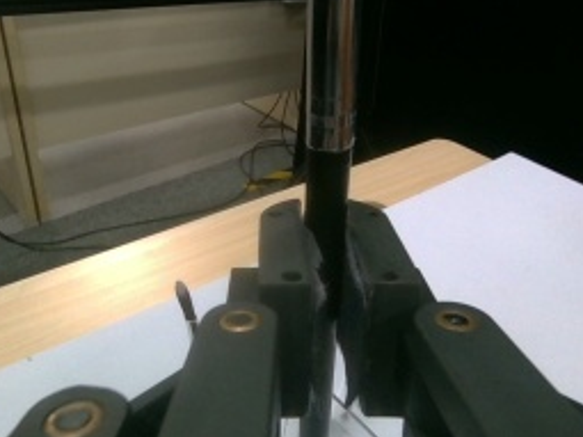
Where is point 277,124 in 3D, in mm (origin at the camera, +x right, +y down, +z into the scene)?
(-62, -416, 2195)

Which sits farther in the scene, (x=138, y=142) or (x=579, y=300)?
(x=138, y=142)

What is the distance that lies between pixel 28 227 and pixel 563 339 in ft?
4.81

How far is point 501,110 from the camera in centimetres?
118.3

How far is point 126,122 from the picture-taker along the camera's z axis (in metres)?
1.50

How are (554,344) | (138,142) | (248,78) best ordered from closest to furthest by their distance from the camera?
1. (554,344)
2. (248,78)
3. (138,142)

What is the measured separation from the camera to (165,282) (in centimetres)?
40.6

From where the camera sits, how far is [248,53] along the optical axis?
5.555 ft

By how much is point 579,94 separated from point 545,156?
153mm

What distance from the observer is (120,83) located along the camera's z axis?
141.3 centimetres

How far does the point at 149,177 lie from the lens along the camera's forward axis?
1.74 m

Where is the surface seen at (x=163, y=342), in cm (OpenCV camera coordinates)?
(-8.5, 8.2, 32.8)

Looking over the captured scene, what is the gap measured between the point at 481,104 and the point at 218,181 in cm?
94.8

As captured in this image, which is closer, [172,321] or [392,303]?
[392,303]

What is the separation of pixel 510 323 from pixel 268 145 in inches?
69.73

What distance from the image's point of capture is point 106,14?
4.227ft

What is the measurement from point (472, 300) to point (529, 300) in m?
0.05

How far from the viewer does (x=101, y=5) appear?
89.0 cm

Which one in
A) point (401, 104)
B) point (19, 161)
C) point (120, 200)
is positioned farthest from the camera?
point (120, 200)

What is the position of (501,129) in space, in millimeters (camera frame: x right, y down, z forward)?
(502, -213, 1198)

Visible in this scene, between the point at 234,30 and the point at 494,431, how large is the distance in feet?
5.54

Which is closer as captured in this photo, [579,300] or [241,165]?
[579,300]

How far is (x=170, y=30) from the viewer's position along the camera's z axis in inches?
56.81
